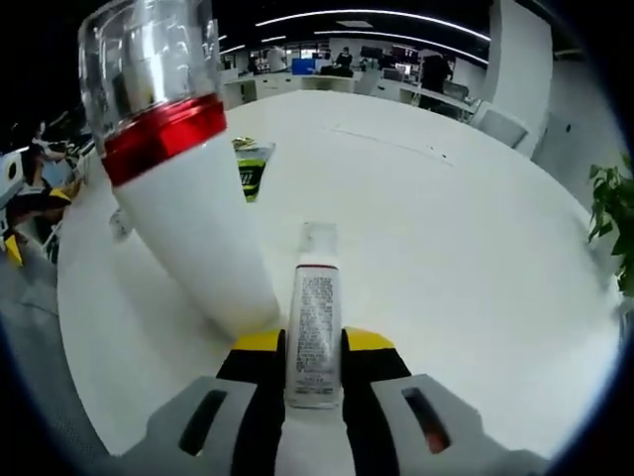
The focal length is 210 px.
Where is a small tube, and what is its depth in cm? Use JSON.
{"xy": [313, 349], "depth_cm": 8.9}
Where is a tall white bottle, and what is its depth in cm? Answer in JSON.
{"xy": [163, 101], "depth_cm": 3.3}
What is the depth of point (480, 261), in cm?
15.8
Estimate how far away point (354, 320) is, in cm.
13.1
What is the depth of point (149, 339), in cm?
11.3
